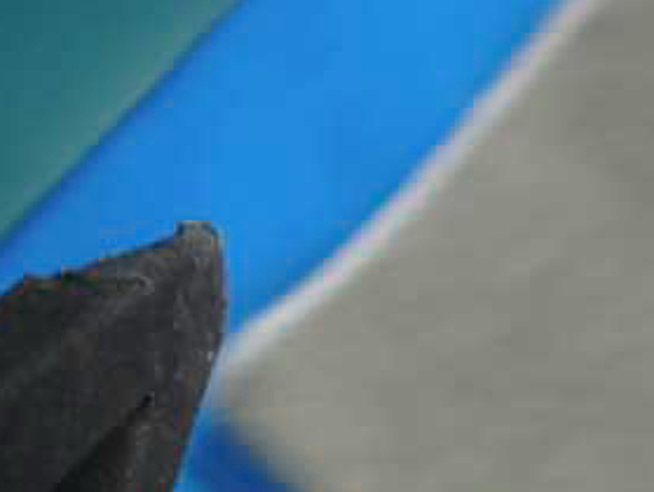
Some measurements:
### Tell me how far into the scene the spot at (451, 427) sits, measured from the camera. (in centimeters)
I'd say 33.7 cm.

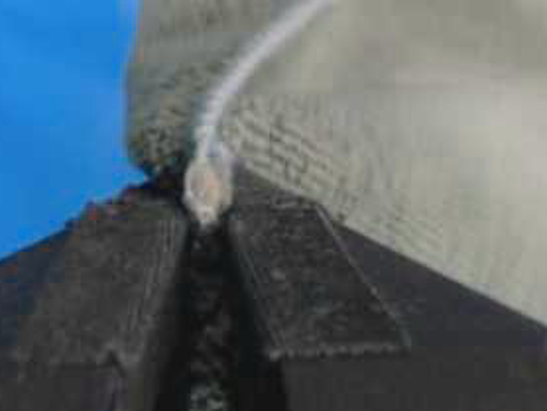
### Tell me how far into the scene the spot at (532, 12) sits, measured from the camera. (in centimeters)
I'd say 44.8 cm.

